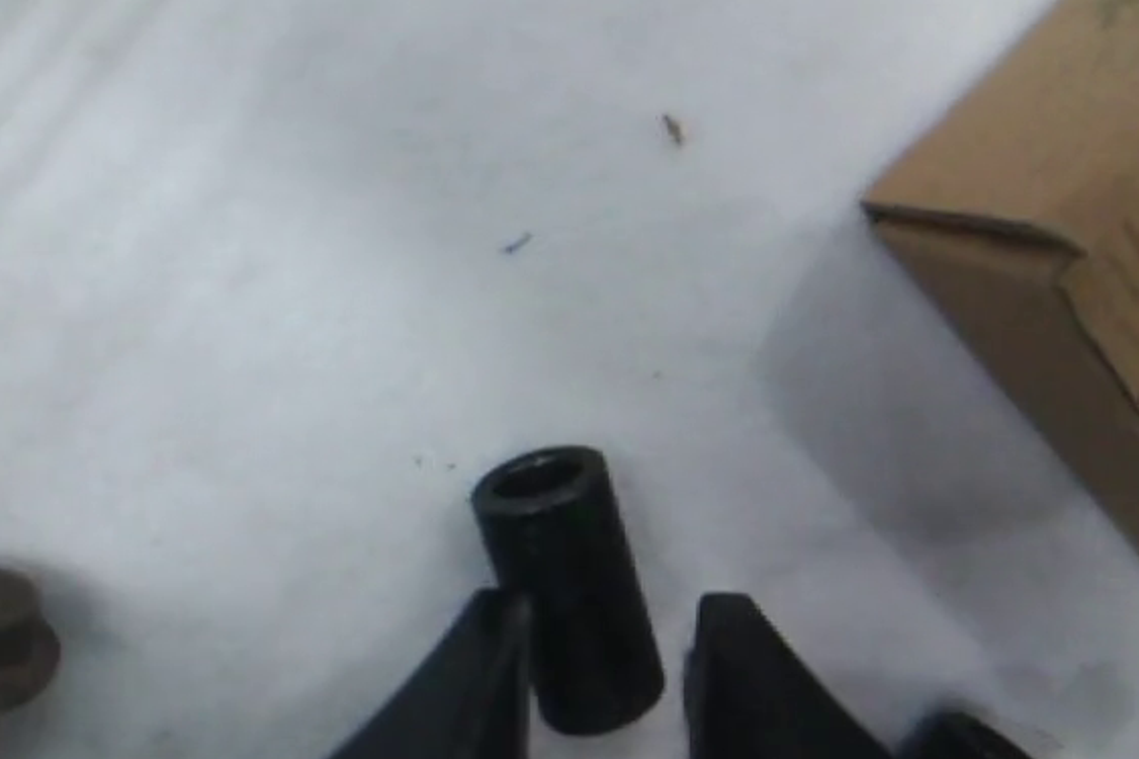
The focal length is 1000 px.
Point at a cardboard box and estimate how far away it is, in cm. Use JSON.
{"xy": [1107, 254], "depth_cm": 9.9}
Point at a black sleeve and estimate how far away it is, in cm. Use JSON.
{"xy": [567, 592], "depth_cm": 11.4}
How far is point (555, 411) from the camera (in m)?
0.130
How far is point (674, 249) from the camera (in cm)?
12.8
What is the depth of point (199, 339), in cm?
11.8
